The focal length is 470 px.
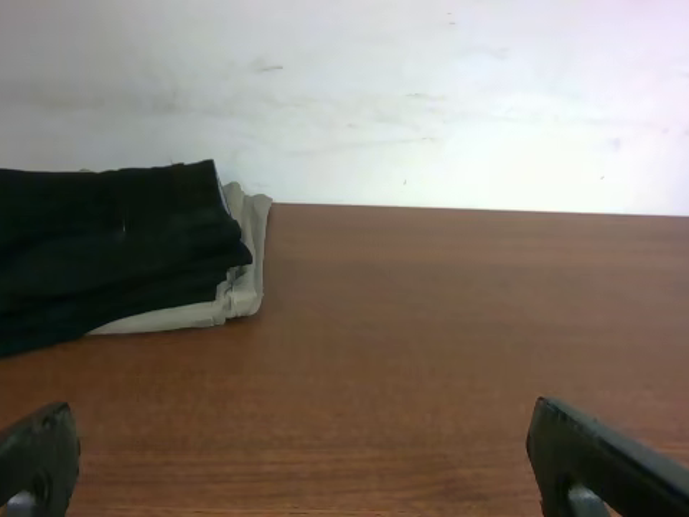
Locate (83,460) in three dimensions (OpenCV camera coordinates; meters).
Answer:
(-0.161, 0.125, 0.274)

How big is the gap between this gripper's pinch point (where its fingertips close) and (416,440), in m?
0.243

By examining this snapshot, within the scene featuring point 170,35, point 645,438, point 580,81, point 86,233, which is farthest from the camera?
point 580,81

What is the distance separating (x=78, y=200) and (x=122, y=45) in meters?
0.198

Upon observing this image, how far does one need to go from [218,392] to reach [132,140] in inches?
15.45

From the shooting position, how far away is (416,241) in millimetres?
563

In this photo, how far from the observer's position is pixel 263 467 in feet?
0.931

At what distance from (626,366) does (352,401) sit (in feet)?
0.764

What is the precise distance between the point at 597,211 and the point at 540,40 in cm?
25.4

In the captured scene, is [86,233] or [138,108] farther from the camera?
[138,108]

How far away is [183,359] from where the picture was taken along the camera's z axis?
0.358 meters

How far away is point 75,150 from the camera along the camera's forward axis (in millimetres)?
577

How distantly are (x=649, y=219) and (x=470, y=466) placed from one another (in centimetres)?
53.9

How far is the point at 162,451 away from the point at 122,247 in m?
0.176

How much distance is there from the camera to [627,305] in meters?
0.479

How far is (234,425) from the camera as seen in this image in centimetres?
30.9

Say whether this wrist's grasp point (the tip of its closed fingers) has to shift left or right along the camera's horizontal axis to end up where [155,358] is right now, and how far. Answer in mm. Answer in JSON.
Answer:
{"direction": "left", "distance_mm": 141}

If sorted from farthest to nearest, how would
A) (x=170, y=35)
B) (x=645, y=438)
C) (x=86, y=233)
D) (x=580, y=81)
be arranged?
1. (x=580, y=81)
2. (x=170, y=35)
3. (x=86, y=233)
4. (x=645, y=438)

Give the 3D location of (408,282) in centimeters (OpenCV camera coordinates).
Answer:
(6.4, 2.4, 48.4)

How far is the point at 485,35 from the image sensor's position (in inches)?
21.76

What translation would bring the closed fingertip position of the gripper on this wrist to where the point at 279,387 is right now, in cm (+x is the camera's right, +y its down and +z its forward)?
(-4.0, 6.1, 24.8)

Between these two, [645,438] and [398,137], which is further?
[398,137]

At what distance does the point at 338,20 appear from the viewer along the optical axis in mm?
531

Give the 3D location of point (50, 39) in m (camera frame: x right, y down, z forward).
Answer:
(-0.343, -0.256, 0.514)

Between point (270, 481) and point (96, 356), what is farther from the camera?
point (96, 356)

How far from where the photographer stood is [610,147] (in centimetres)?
63.1

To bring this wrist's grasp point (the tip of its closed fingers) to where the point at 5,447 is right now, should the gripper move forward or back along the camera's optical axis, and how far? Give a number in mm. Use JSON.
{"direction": "back", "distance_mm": 26}
